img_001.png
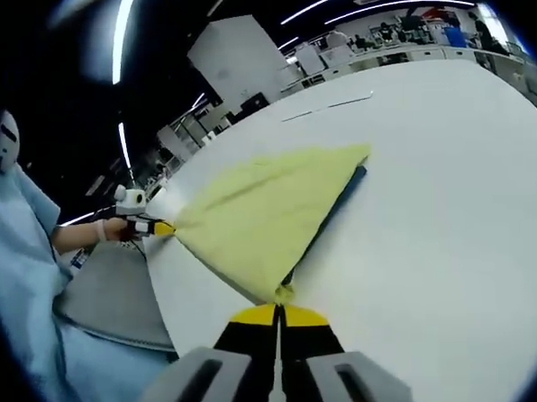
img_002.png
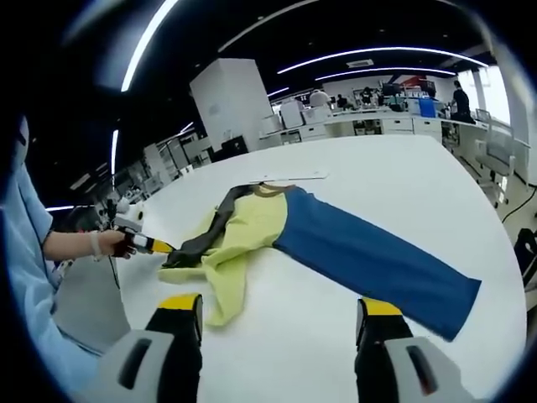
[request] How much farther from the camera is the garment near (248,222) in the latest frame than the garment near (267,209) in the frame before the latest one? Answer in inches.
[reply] 6.6 inches
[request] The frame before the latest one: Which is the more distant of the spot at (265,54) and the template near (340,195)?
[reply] The spot at (265,54)
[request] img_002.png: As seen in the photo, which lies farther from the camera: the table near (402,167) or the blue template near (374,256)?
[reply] The table
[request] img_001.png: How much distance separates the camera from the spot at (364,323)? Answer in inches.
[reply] 3.3 inches
